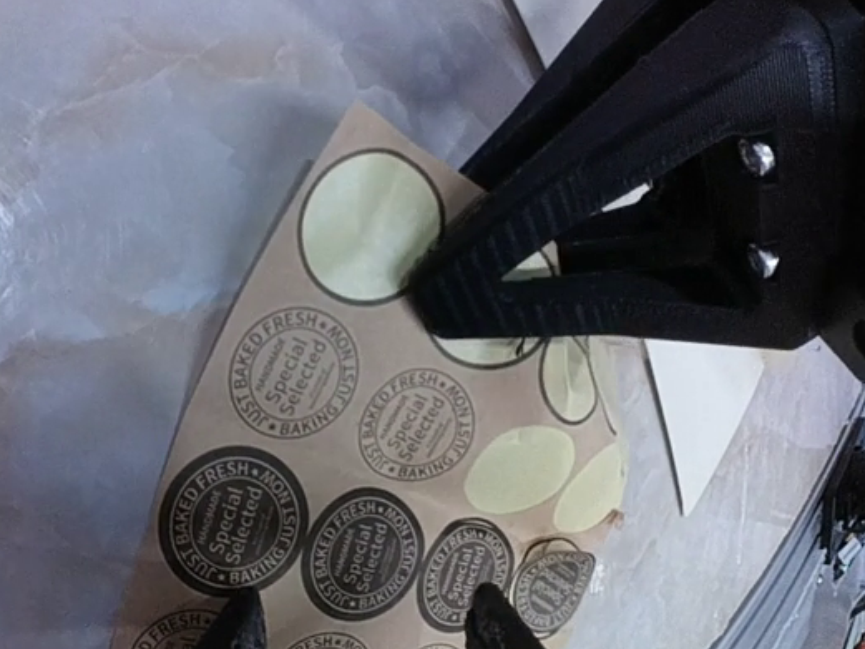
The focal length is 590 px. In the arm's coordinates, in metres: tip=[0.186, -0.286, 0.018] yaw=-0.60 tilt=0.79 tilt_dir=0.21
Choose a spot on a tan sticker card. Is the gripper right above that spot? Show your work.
Tan sticker card: at (366, 467)
Spot straight below the gripper: (331, 591)
Offset right in the image ≈ 0.008 m
Offset up in the image ≈ 0.024 m
Image right, in the arm's axes = (cos(yaw), sin(yaw)) = (cos(-0.60), sin(-0.60)) = (0.825, -0.565)
Image up, in the arm's axes = (-sin(yaw), cos(yaw)) = (0.565, 0.825)
Move = offset right * image right + offset up * image up = 0.008 * (0.825, -0.565) + 0.024 * (0.565, 0.825) = (0.020, 0.015) m
Goal = tip + move = (0.186, -0.286) + (0.020, 0.015) = (0.206, -0.271) m
Length of the move = sqrt(0.020^2 + 0.015^2) = 0.025 m
Lined up (within 0.02 m)? 0.025 >= 0.02, so no
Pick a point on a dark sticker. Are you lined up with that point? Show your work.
Dark sticker: at (233, 518)
Spot straight below the gripper: (331, 591)
Offset right in the image ≈ -0.019 m
Offset up in the image ≈ 0.016 m
Image right, in the arm's axes = (cos(yaw), sin(yaw)) = (cos(-0.60), sin(-0.60)) = (0.825, -0.565)
Image up, in the arm's axes = (-sin(yaw), cos(yaw)) = (0.565, 0.825)
Move = offset right * image right + offset up * image up = -0.019 * (0.825, -0.565) + 0.016 * (0.565, 0.825) = (-0.007, 0.024) m
Goal = tip + move = (0.186, -0.286) + (-0.007, 0.024) = (0.179, -0.262) m
Length of the move = sqrt((-0.007)^2 + 0.024^2) = 0.025 m
Lined up (within 0.02 m)? 0.025 >= 0.02, so no
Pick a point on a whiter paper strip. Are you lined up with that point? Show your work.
Whiter paper strip: at (706, 384)
Spot straight below the gripper: (331, 591)
Offset right in the image ≈ 0.165 m
Offset up in the image ≈ 0.031 m
Image right, in the arm's axes = (cos(yaw), sin(yaw)) = (cos(-0.60), sin(-0.60)) = (0.825, -0.565)
Image up, in the arm's axes = (-sin(yaw), cos(yaw)) = (0.565, 0.825)
Move = offset right * image right + offset up * image up = 0.165 * (0.825, -0.565) + 0.031 * (0.565, 0.825) = (0.154, -0.068) m
Goal = tip + move = (0.186, -0.286) + (0.154, -0.068) = (0.340, -0.354) m
Length of the move = sqrt(0.154^2 + (-0.068)^2) = 0.168 m
Lined up (within 0.02 m)? 0.168 >= 0.02, so no
